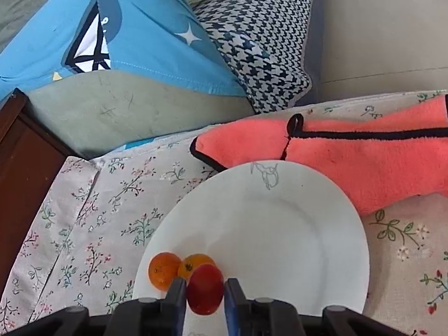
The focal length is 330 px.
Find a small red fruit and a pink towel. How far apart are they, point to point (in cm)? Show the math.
Small red fruit: pixel (206, 287), depth ≈ 13.6 cm
Pink towel: pixel (415, 150), depth ≈ 17.5 cm
Offset across the image ≈ 14.9 cm
Depth offset = 17.5 − 13.6 = 3.9 cm
Distance = √(offset across the image² + depth offset²) = √(14.9² + 3.9²) = 15.4 cm
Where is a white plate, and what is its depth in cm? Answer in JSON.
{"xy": [277, 227], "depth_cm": 25.0}
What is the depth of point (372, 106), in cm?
26.8
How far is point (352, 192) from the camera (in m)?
0.22
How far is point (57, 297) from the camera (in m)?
0.38
